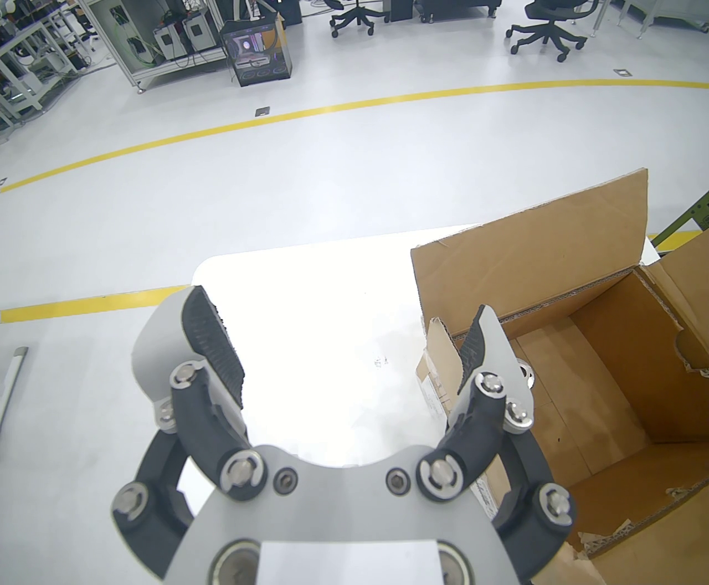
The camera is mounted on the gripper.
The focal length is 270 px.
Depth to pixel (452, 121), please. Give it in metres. about 1.74 m
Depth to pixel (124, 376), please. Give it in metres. about 1.15 m
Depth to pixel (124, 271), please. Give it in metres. about 1.43 m
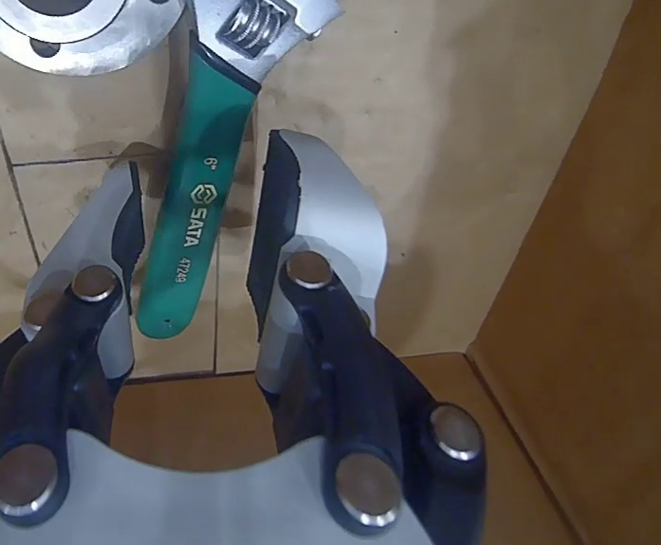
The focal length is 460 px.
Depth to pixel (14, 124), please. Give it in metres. about 0.10 m
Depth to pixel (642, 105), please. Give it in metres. about 0.14 m
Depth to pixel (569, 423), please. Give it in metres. about 0.19 m
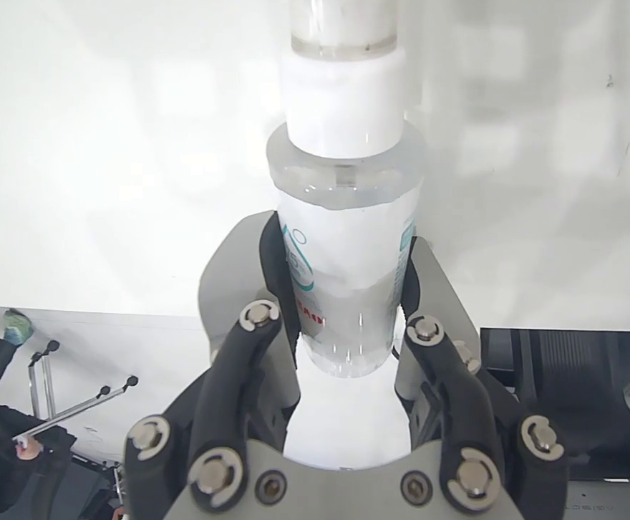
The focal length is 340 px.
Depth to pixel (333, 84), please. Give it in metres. about 0.06 m
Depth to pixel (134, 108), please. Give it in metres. about 0.11 m
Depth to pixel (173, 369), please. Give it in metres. about 1.88 m
